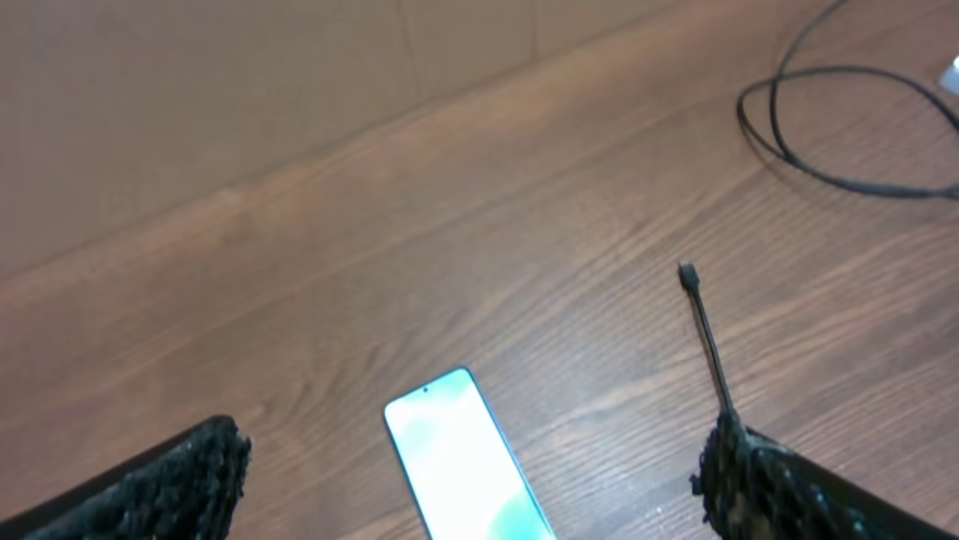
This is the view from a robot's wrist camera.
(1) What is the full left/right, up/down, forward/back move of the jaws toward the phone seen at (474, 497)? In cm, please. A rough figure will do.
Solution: left: 0 centimeters, then down: 22 centimeters, then forward: 16 centimeters
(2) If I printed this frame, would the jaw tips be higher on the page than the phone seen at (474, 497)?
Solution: yes
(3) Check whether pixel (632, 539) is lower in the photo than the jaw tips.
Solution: yes
